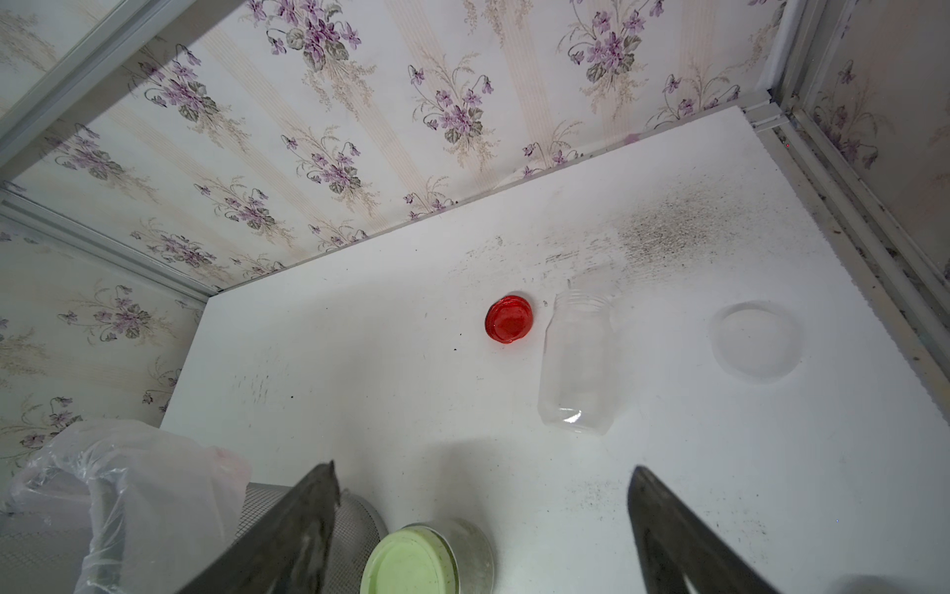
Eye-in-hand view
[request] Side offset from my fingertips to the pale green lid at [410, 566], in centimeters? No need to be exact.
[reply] 6 centimeters left.
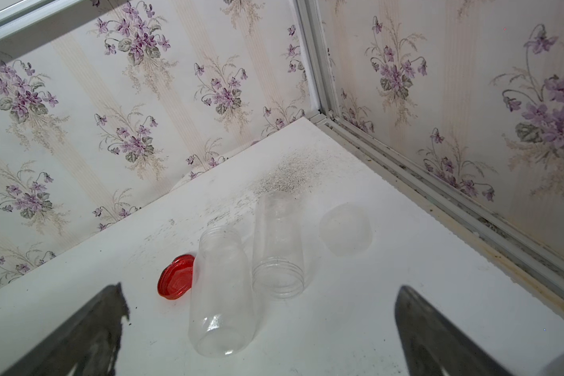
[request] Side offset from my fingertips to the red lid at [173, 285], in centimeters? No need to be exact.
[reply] 13 centimeters left.
